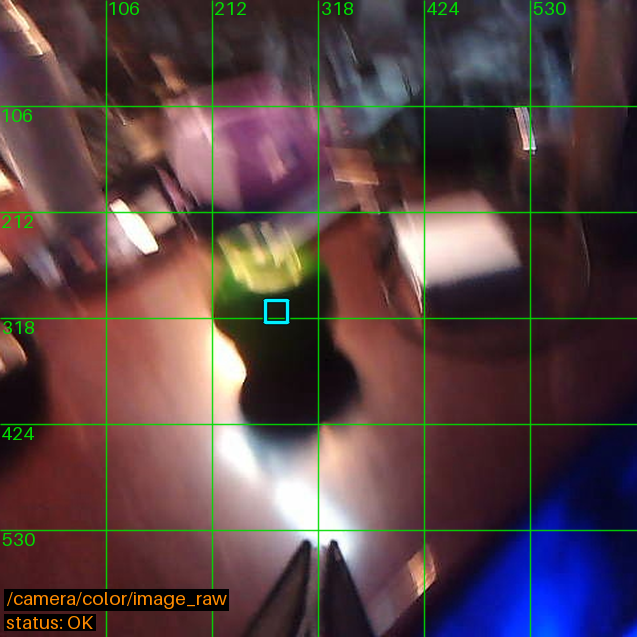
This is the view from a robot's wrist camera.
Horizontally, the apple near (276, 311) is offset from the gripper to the left.
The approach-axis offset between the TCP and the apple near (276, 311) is 9.7 inches.
